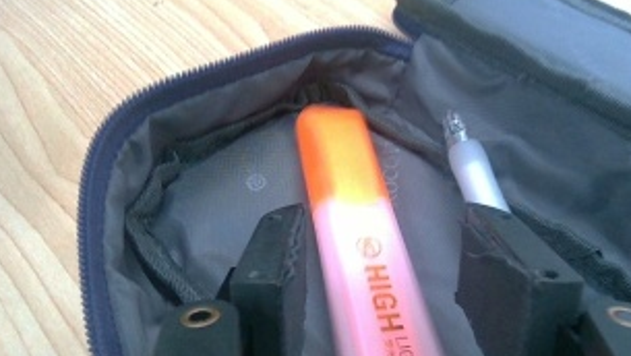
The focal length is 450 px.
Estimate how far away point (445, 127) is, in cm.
15.6
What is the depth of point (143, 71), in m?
0.20
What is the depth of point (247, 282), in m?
0.07
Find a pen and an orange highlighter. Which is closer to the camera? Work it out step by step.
Pen: pixel (472, 170), depth ≈ 13.7 cm
Orange highlighter: pixel (365, 247), depth ≈ 10.7 cm
Depths: 10.7 < 13.7
Answer: orange highlighter
